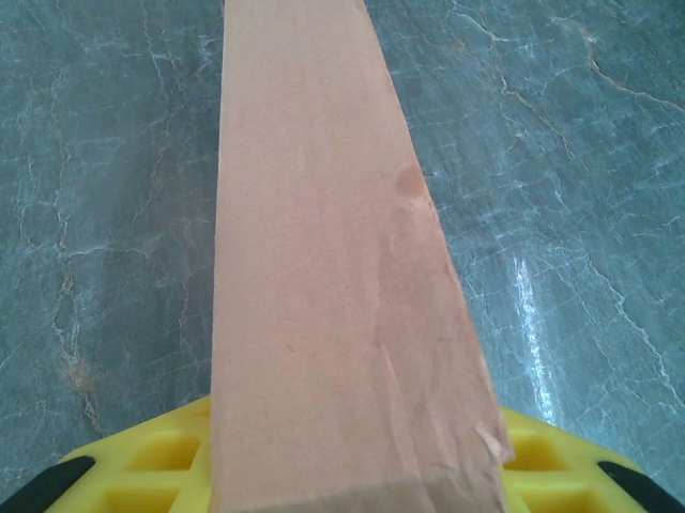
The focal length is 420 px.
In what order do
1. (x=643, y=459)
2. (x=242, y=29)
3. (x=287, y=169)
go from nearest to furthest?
1. (x=287, y=169)
2. (x=242, y=29)
3. (x=643, y=459)

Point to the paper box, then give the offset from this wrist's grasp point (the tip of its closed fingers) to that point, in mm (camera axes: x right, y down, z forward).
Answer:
[322,268], offset (-4, -33, -20)

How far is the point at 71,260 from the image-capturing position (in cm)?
20.6

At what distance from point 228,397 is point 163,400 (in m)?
0.14

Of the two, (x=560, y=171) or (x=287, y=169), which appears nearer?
(x=287, y=169)

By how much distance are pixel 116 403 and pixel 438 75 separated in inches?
9.95

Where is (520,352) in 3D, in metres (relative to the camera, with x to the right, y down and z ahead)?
(0.084, 0.044, 0.193)

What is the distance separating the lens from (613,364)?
0.627 ft

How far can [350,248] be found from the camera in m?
0.08

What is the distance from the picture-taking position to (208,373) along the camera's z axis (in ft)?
0.61

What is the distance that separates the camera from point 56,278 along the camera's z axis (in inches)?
7.95

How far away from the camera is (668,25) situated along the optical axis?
0.29 metres

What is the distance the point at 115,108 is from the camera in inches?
9.71

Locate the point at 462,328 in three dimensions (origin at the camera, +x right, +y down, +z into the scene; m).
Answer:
(0.020, 0.011, 0.067)

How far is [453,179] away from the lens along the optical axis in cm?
23.1

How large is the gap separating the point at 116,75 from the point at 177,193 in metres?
0.10

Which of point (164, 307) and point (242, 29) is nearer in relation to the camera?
point (242, 29)
